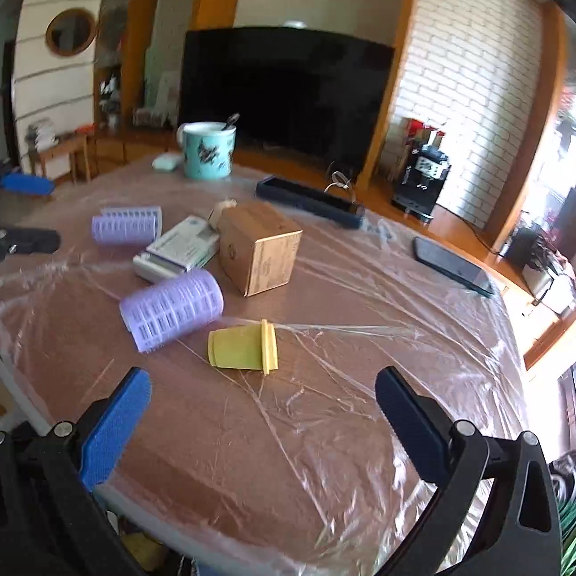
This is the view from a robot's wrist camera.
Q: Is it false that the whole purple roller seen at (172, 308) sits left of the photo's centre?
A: No.
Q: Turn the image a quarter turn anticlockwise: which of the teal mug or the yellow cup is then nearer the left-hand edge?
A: The teal mug.
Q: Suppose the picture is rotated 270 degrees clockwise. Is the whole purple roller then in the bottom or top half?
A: Bottom.
